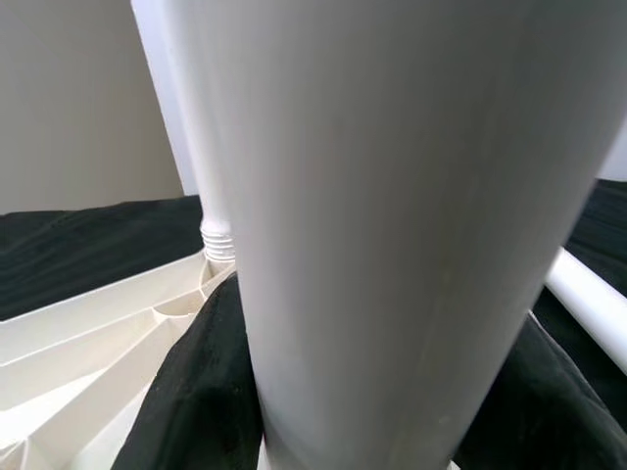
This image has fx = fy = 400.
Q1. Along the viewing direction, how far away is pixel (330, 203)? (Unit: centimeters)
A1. The camera is 5.1 centimeters from pixel (330, 203).

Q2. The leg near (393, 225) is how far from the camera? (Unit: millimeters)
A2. About 51 millimeters from the camera.

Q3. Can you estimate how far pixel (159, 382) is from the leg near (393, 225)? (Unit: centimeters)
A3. Roughly 4.3 centimeters.

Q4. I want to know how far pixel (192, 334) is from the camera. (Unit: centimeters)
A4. The depth is 6.6 centimeters.

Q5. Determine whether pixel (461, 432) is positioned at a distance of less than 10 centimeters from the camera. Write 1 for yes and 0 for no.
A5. 1

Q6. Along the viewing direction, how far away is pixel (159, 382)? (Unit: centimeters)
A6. 6.1 centimeters from the camera.

